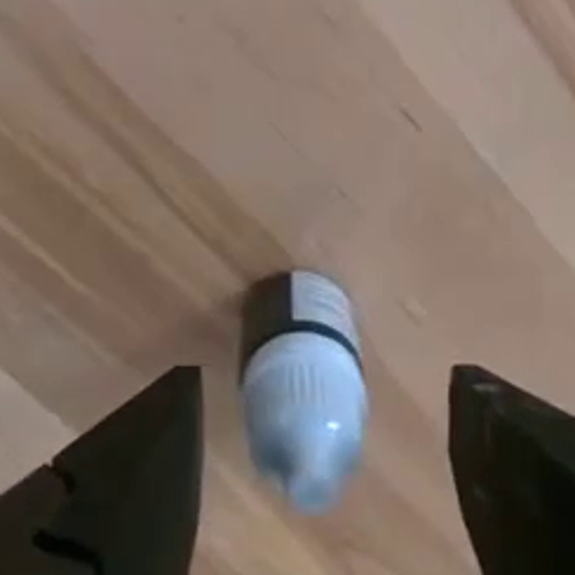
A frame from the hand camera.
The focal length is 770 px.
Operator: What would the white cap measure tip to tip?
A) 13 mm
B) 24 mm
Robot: B
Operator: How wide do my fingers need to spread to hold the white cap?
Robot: 15 mm
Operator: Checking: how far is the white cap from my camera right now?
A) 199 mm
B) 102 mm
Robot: B
